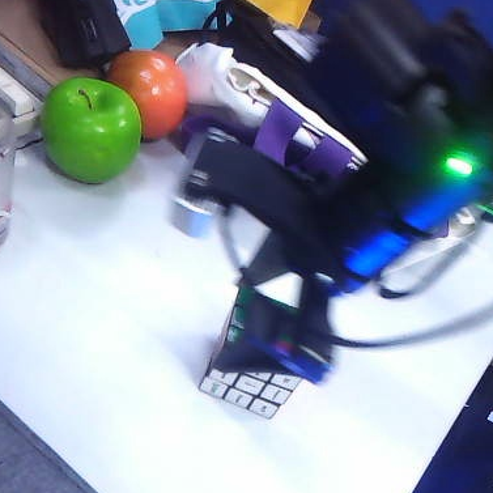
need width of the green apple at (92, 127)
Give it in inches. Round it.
~3 inches
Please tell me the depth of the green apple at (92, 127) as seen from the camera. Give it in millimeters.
~463 millimeters
